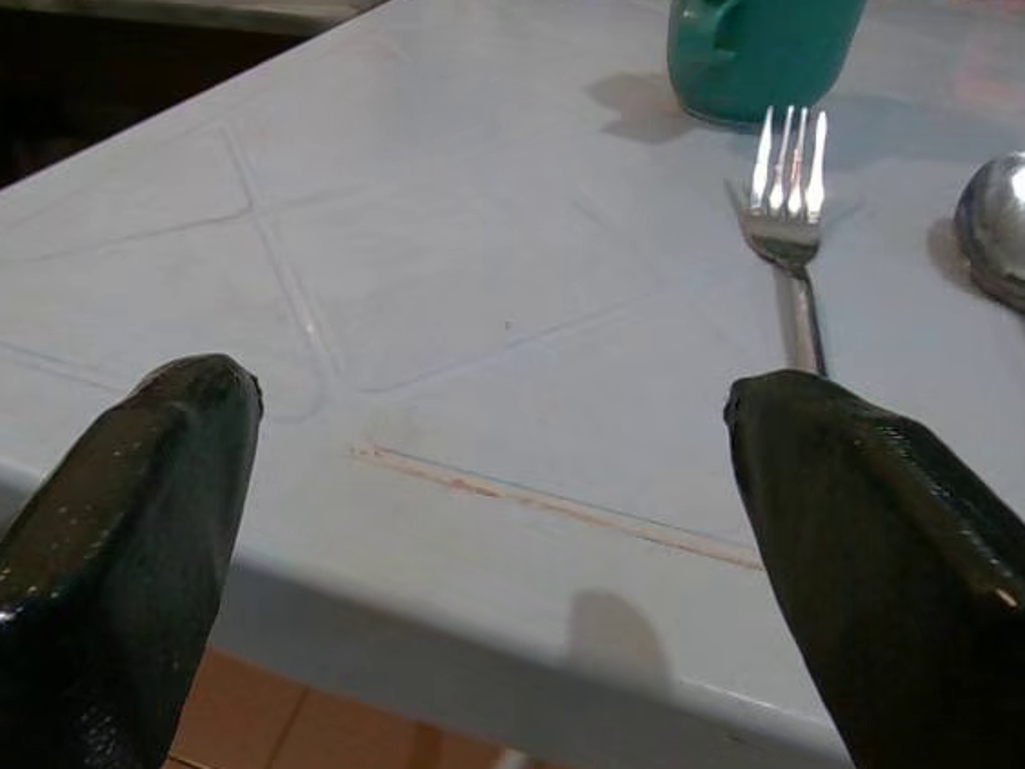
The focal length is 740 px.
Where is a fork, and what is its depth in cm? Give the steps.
Position in the image: (784, 208)
Edge pixels: (747, 240), (818, 240)
Size in pixels = 818 - 747 = 71 px
Physical size ≈ 2.3 cm
Depth = focal length · physical size / size in pixels = 740 · 2.3 / 71 = 24.0 cm
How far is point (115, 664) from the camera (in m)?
0.062
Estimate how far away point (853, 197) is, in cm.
26.7
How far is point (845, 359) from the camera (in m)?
0.192
